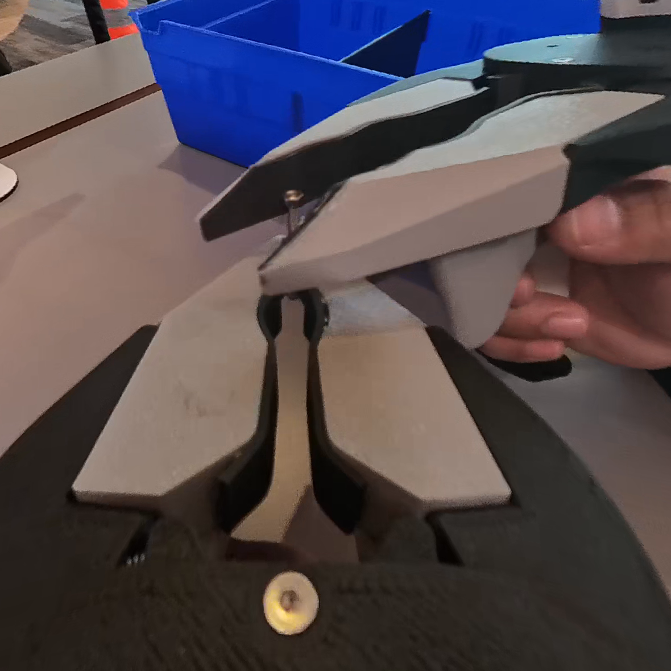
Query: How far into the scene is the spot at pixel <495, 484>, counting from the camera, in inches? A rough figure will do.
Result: Approximately 3 inches
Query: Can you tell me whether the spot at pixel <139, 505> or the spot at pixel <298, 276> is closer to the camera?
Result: The spot at pixel <139, 505>
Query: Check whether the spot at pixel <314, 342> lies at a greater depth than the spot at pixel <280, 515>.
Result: No
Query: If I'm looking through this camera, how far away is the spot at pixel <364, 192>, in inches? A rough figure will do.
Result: Approximately 4 inches
